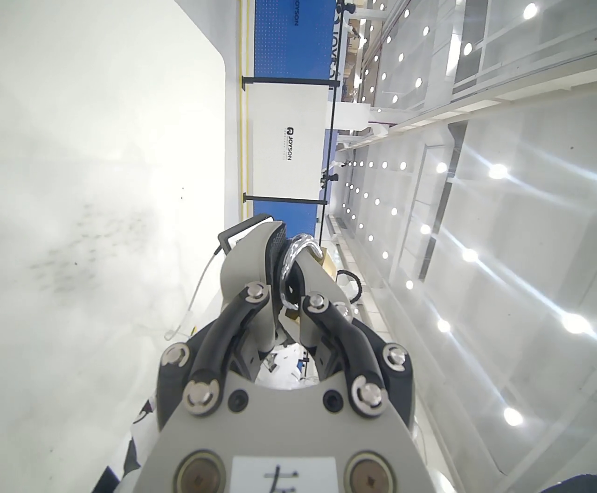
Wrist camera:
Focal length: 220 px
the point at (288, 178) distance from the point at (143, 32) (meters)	2.82
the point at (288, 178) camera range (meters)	2.98
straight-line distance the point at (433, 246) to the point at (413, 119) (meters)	4.36
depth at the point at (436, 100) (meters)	6.57
